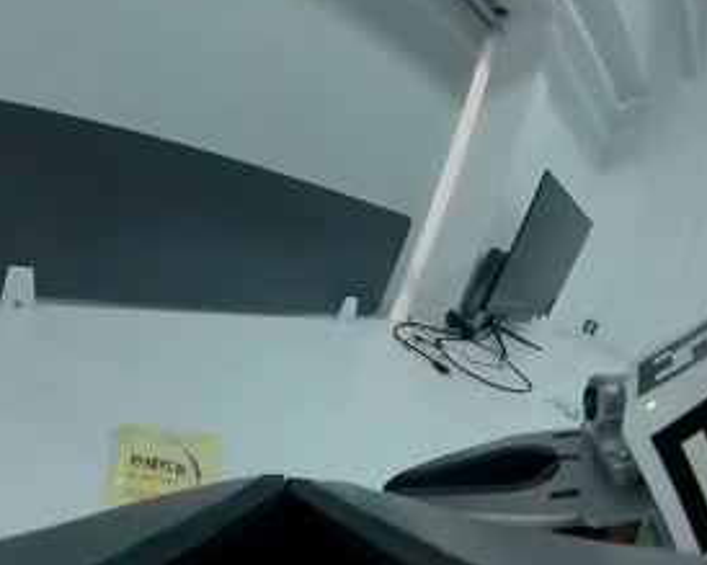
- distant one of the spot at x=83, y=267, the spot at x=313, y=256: spot at x=313, y=256
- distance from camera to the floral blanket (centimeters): not in the image
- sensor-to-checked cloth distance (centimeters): checked cloth not visible
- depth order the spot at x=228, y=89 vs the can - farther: not found
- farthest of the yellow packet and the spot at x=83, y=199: spot at x=83, y=199
